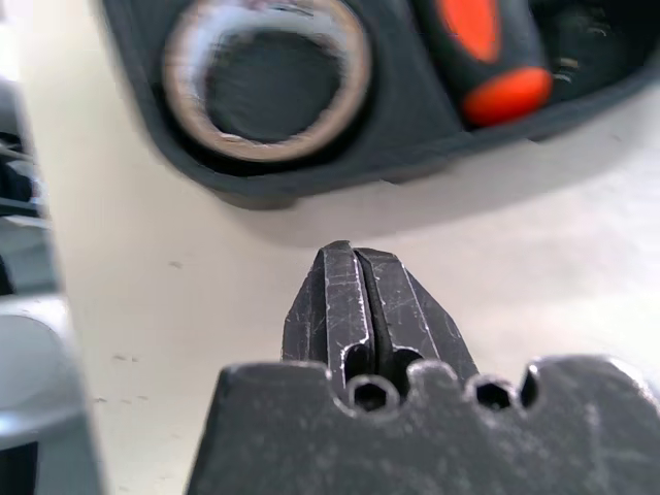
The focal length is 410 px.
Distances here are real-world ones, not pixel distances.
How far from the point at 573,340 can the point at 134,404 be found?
0.391 ft

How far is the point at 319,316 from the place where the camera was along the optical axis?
6.9 centimetres

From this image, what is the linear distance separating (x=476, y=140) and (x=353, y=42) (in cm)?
4.3

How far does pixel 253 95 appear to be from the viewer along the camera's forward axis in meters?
0.12

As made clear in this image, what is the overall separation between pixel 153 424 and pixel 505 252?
106 millimetres

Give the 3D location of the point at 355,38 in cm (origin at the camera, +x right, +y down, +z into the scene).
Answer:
(0.8, -5.7, 11.3)

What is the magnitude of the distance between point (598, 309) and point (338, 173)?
0.08 m

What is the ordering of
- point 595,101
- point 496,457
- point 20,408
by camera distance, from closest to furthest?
point 496,457 → point 595,101 → point 20,408

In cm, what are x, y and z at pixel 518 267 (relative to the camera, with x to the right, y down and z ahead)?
(5.2, 0.6, 11.1)

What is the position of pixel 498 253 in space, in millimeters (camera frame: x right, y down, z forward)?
(47, 2, 112)

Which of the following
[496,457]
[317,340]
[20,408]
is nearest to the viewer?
[496,457]

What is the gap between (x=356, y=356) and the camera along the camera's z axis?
0.06 m

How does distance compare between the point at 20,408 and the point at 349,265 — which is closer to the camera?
the point at 349,265

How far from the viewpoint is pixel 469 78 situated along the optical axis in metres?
0.11

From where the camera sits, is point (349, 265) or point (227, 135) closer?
point (349, 265)

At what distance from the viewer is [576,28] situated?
116 millimetres

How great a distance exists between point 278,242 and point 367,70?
0.175 ft

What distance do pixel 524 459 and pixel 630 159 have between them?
10.6 centimetres

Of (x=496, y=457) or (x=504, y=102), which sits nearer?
(x=496, y=457)

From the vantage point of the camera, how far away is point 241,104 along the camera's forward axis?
0.12 meters

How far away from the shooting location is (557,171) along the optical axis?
115mm

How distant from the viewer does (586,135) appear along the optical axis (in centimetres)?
11.7

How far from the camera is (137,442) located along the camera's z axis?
10.9 centimetres
